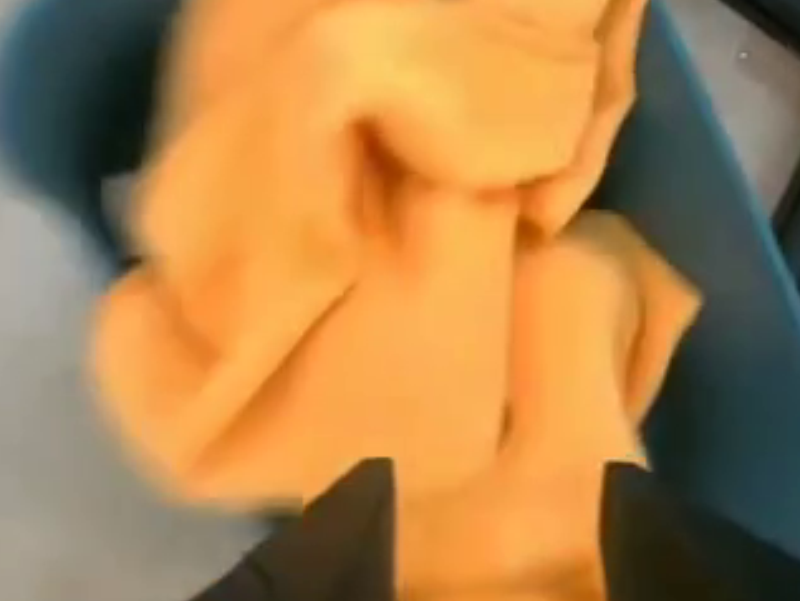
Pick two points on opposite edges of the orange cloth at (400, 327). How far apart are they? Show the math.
Actual size ≈ 13.4 cm
Edges: (133, 265), (659, 387)
Size in the image = √((659 − 133)² + (387 − 265)²) = 540 px
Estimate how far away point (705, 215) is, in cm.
20.4
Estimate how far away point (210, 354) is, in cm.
18.4
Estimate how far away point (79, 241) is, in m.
0.236
